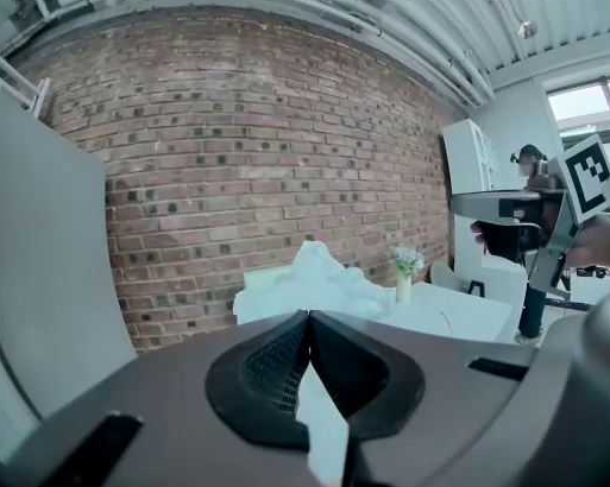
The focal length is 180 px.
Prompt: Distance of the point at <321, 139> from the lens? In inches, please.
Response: 30.1 inches

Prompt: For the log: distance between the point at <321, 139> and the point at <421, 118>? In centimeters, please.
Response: 104.7 centimeters

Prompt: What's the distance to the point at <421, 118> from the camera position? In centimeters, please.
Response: 108.7 centimeters

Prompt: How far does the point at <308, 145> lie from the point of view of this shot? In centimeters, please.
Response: 74.3 centimeters

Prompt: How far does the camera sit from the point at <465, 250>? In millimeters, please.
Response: 1175 millimeters

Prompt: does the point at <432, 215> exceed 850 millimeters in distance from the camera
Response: yes

